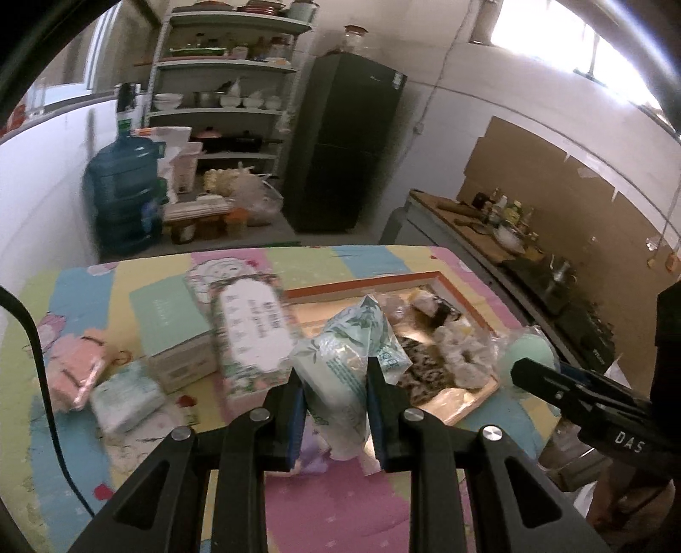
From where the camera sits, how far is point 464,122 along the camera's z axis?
130.4cm

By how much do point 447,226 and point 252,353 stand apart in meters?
1.041

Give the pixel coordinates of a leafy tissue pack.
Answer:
(345, 374)

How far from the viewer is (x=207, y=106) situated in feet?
4.021

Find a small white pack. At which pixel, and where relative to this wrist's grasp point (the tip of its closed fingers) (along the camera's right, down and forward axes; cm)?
[126,402], offset (-18.4, 5.7, 2.7)

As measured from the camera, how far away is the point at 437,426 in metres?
0.070

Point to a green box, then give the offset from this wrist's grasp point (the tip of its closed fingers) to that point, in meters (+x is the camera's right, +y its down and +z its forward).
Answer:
(173, 328), offset (-0.141, -0.008, 0.060)

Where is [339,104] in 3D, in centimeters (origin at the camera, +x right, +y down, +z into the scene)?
(1.2, -129.1, 140.3)

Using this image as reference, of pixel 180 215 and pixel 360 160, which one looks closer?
pixel 180 215

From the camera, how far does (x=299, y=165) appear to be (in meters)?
1.776

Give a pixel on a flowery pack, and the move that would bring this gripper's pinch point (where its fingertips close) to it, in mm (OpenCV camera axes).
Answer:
(251,336), offset (-75, 0, 89)

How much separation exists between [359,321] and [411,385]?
6.77 inches

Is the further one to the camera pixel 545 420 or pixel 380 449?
pixel 545 420

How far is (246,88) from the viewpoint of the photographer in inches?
54.00

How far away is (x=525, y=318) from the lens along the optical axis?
0.792m

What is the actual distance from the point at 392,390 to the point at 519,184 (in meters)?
1.577

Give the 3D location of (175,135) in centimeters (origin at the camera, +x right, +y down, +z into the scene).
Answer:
(-70.0, -70.0, 80.6)

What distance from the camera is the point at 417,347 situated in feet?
0.992

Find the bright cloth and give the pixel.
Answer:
(341, 502)

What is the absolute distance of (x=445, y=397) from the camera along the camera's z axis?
29.0 cm

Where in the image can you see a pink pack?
(77, 374)

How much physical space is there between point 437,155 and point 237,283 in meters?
1.835

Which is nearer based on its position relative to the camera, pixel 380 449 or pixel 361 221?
pixel 380 449
